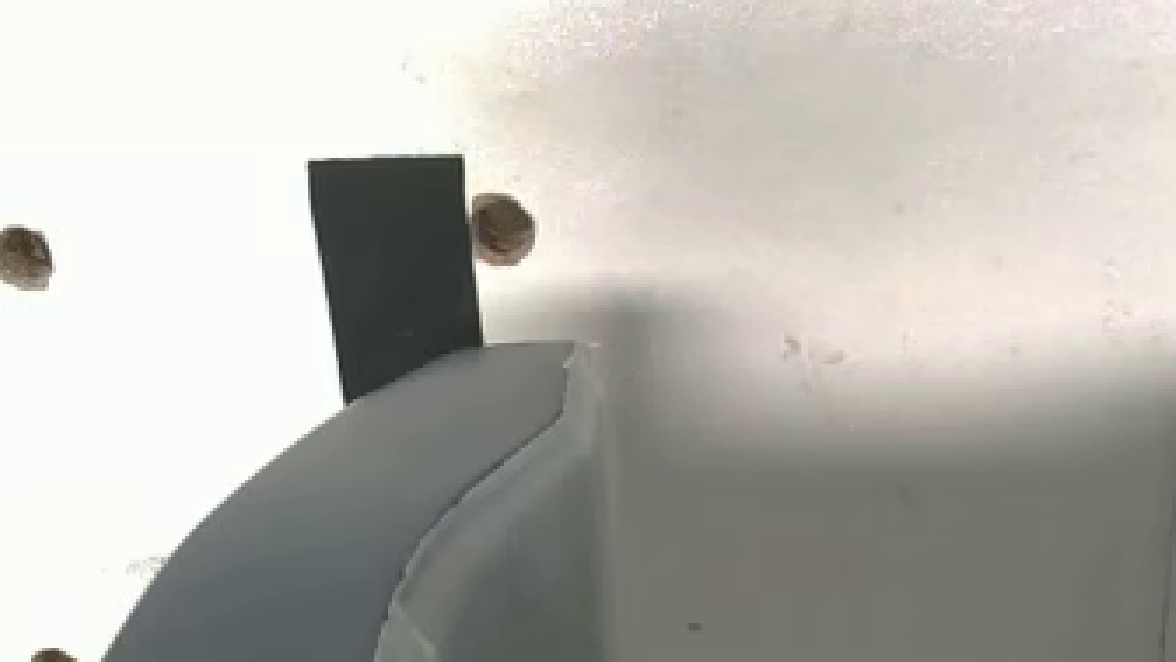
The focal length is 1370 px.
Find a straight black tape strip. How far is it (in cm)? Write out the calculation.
Location: (390, 271)
Endpoints: (325, 281), (474, 265)
Apparent span = √((474 - 325)² + (281 - 265)²) = 150 px
Real span ≈ 2.0 cm
Distance from the camera = focal length · real span / apparent span = 1370 · 2.0 / 150 = 18.3 cm
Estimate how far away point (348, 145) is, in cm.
17.1
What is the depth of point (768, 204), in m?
0.17
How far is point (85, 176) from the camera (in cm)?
17.5
